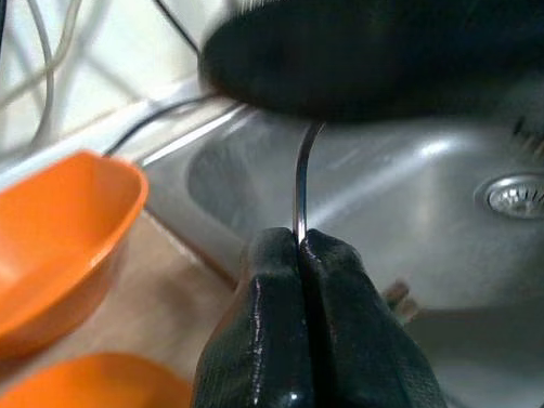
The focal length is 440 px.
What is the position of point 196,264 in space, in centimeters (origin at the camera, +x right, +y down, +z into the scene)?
(-4.8, 4.0, 28.3)

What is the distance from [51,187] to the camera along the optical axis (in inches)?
13.32

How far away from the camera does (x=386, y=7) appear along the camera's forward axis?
7.3cm

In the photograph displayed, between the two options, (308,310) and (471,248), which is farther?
(471,248)

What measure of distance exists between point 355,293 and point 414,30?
4.4cm

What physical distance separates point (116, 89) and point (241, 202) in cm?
19.2

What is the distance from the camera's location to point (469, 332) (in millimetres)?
183

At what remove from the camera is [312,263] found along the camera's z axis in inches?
3.16

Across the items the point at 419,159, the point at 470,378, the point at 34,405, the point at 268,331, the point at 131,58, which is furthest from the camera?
the point at 419,159

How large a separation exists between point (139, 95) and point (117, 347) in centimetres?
35.4

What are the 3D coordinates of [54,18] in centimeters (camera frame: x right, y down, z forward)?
(-21.2, -18.1, 42.9)

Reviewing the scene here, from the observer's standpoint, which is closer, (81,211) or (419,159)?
(81,211)

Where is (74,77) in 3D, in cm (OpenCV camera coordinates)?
(-21.0, -13.4, 46.6)

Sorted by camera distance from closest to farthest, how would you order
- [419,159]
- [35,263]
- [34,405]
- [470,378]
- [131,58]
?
1. [470,378]
2. [34,405]
3. [35,263]
4. [131,58]
5. [419,159]

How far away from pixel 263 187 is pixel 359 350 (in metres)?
0.457

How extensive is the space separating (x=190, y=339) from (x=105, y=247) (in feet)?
0.214

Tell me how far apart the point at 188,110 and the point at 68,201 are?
23.3cm

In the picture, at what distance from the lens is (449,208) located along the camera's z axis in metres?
0.559

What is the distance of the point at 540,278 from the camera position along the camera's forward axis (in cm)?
43.8

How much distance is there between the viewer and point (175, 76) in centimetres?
53.5

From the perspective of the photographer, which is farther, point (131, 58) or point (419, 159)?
point (419, 159)

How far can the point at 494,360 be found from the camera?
0.553 ft

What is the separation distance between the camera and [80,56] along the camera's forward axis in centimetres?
46.3
